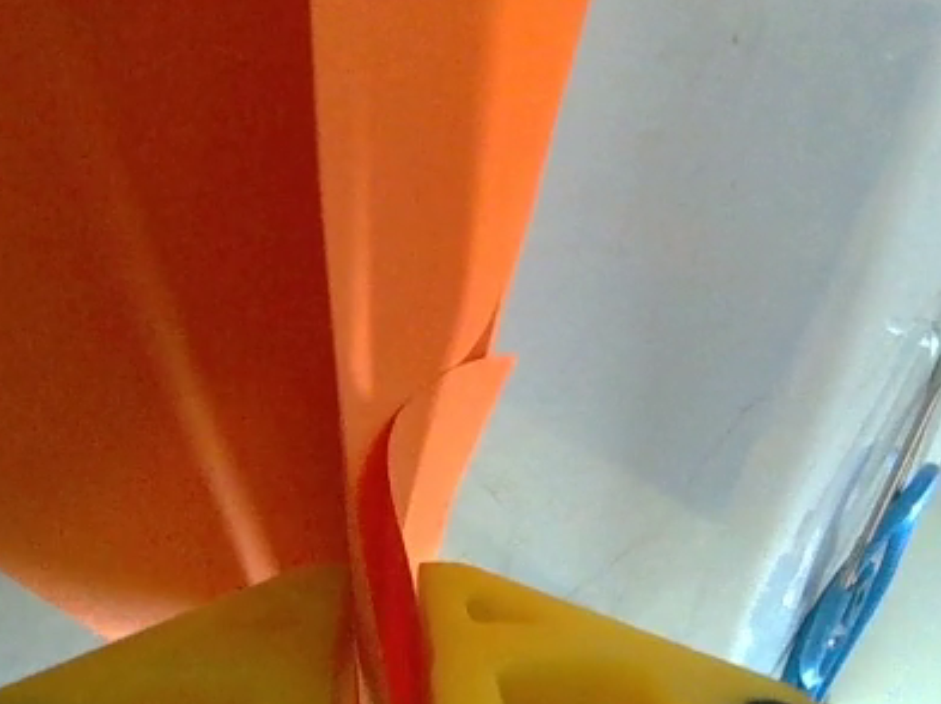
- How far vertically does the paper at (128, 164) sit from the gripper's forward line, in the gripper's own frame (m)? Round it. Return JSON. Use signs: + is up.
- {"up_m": 0.04}
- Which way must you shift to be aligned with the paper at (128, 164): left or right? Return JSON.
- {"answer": "left"}
